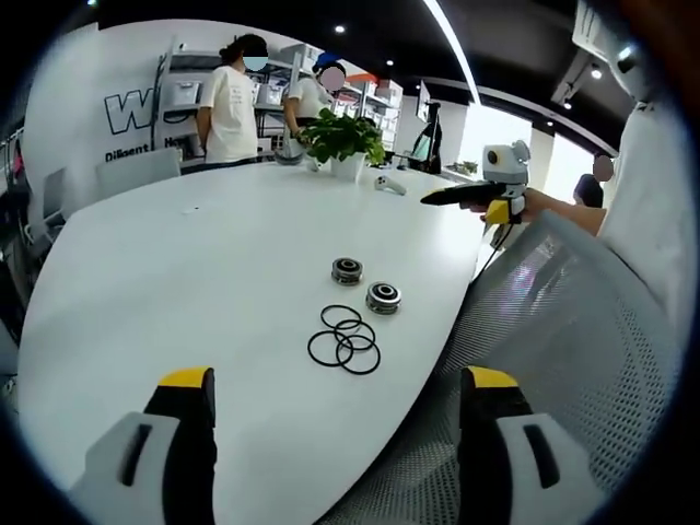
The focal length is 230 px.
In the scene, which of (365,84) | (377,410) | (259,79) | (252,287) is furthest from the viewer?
(365,84)

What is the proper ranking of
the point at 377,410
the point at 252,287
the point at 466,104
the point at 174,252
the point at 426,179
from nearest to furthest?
the point at 377,410 → the point at 252,287 → the point at 174,252 → the point at 426,179 → the point at 466,104

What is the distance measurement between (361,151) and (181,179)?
0.794 m

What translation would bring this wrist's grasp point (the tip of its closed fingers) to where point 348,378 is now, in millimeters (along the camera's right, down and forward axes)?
(-1, 41, 71)

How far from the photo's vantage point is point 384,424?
0.496 ft

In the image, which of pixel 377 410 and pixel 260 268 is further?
pixel 260 268

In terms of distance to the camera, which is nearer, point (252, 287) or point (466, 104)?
point (252, 287)

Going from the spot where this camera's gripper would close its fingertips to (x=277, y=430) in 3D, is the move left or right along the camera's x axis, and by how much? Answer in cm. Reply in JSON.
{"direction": "left", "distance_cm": 5.5}

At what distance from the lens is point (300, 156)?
4.225 ft

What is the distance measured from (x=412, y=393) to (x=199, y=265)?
320mm

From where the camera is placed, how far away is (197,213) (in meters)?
0.452

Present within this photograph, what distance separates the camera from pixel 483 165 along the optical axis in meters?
0.305

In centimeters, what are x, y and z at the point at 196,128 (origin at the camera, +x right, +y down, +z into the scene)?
(-171.7, -158.7, 187.3)

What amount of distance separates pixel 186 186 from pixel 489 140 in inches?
231.46

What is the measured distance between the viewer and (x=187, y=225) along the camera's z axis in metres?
0.394

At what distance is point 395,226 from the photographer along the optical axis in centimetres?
52.1

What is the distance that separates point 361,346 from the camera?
8.72 inches

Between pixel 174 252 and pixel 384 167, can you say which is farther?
pixel 384 167

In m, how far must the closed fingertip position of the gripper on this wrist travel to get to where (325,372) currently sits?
0.085

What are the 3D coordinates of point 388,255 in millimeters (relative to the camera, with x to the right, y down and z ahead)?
(74, -20, 394)

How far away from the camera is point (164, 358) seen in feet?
0.519

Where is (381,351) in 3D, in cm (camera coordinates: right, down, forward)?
(3.5, 8.5, 21.8)

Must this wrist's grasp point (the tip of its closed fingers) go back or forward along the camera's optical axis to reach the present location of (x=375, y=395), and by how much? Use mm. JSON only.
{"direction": "forward", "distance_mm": 59}

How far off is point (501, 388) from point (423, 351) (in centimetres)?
15.5

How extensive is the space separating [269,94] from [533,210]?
101.75 inches

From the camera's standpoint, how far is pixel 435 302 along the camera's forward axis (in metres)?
0.299

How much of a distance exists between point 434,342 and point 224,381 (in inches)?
8.54
